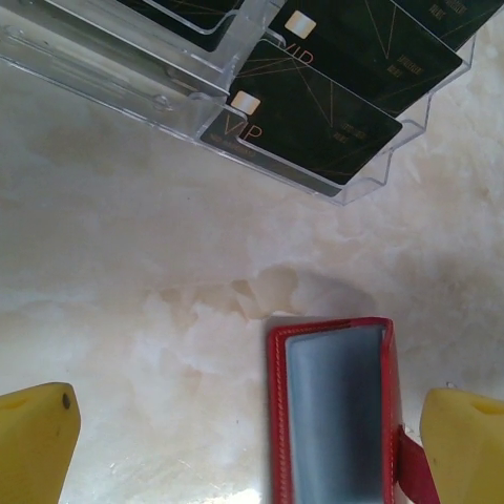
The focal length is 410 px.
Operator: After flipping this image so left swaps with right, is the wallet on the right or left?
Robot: Left
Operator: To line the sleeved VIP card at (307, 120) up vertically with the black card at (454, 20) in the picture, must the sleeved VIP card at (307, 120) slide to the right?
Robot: Yes
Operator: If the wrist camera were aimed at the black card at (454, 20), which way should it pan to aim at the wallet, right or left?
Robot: Left
